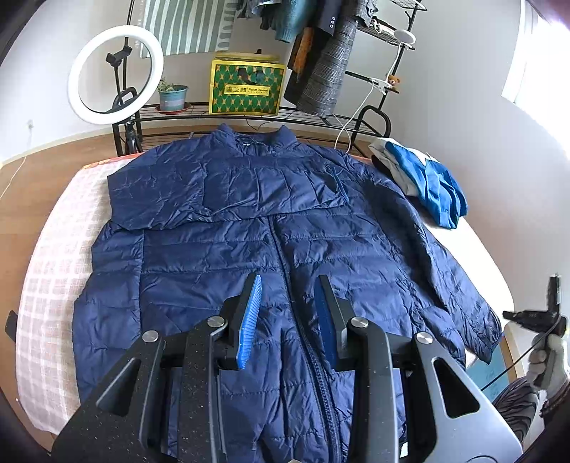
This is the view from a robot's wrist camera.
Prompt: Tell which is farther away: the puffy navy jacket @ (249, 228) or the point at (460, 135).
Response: The point at (460, 135) is farther.

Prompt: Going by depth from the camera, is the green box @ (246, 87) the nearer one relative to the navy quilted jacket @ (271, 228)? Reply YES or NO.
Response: NO

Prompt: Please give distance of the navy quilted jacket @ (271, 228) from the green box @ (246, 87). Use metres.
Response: Around 0.767 metres.

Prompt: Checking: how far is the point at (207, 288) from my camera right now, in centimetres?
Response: Depth: 24.5 centimetres.

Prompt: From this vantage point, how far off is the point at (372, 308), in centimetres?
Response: Roughly 26.5 centimetres from the viewpoint.

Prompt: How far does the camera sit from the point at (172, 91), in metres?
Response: Somewhere near 0.748 metres.

